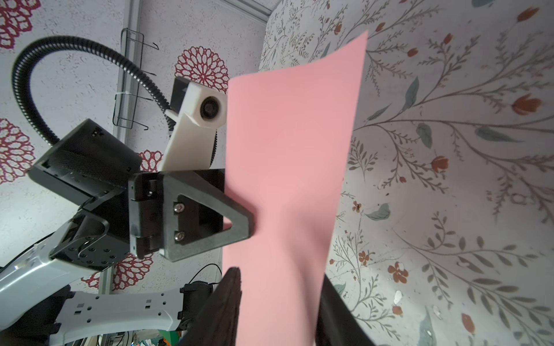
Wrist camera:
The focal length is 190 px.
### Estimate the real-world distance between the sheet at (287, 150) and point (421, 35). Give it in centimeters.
18.8

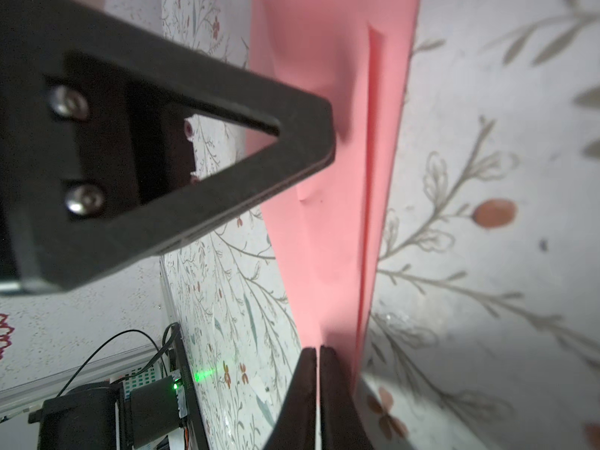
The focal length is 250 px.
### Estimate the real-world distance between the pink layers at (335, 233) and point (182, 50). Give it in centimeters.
6.5

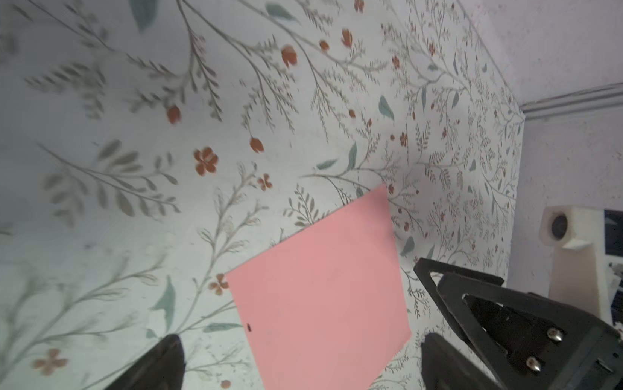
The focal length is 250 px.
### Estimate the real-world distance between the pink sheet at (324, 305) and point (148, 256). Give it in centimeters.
15.4

